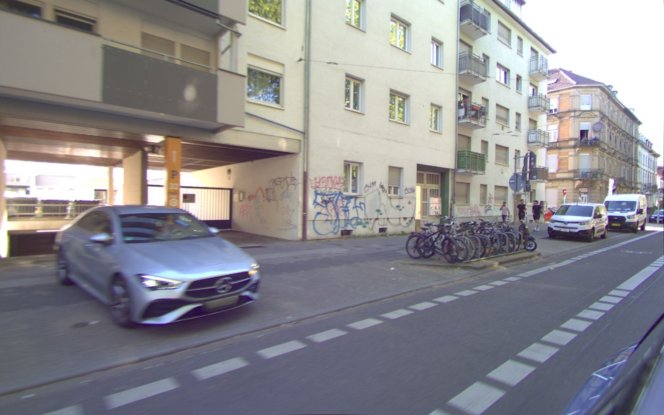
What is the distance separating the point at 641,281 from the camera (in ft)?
23.4

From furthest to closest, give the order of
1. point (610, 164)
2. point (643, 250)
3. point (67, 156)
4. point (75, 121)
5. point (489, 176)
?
point (610, 164) > point (489, 176) > point (67, 156) > point (643, 250) > point (75, 121)

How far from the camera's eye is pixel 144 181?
41.9 ft

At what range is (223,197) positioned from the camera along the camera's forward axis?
17741 millimetres

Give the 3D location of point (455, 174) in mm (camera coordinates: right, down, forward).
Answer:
(7361, -1604, 19669)

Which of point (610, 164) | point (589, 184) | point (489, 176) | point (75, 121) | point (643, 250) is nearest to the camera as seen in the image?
point (75, 121)

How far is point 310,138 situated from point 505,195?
1772 cm

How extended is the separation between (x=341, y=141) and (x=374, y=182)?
2.46 m

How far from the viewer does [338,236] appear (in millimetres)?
13813

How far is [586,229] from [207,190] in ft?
62.9

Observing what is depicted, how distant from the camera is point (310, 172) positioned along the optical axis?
1284cm

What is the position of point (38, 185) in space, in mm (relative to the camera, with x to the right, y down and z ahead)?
(-30542, -1836, 36256)

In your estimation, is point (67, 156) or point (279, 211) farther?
point (67, 156)

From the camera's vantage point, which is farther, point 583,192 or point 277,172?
point 583,192

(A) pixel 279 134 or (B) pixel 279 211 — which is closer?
(A) pixel 279 134

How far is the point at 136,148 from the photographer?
12.5 meters

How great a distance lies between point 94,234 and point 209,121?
18.4ft

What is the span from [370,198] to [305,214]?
340cm

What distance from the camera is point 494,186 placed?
2296cm

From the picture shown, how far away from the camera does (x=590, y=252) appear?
11.8 metres

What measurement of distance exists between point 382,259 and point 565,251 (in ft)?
25.5

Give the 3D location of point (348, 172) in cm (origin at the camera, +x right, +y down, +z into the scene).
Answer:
(89, -124, 1446)

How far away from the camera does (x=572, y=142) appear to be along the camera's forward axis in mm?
40360
